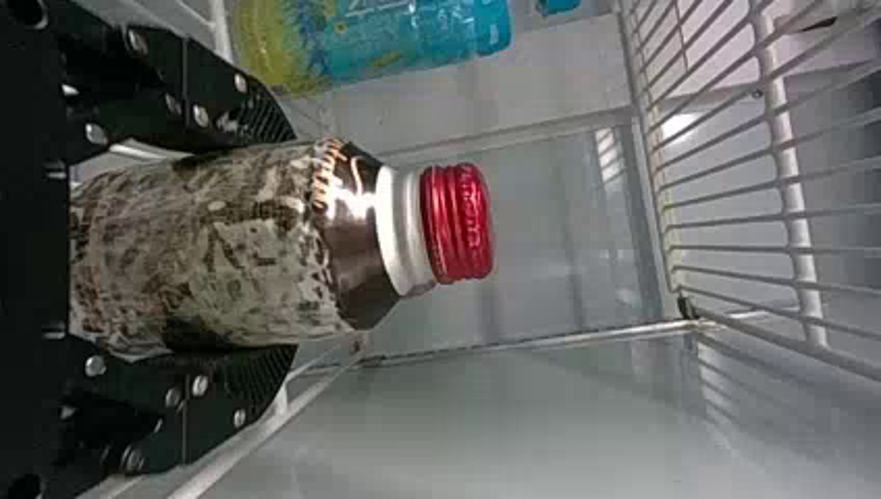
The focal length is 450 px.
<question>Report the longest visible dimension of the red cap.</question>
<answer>35 mm</answer>
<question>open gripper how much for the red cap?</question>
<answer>20 mm</answer>
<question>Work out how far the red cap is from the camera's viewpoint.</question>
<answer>136 mm</answer>
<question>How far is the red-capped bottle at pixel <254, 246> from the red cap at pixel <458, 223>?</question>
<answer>61 mm</answer>
